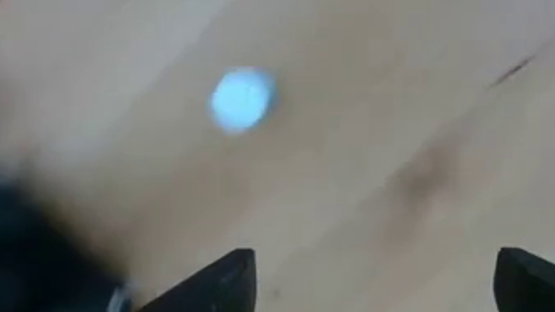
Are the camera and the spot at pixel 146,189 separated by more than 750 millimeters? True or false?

False.

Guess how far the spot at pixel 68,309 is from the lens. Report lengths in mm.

~328 millimeters.

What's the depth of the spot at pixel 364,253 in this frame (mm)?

~338 millimeters.

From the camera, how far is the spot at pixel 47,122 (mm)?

~340 millimeters.

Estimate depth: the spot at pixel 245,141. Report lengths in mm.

~330 millimeters.

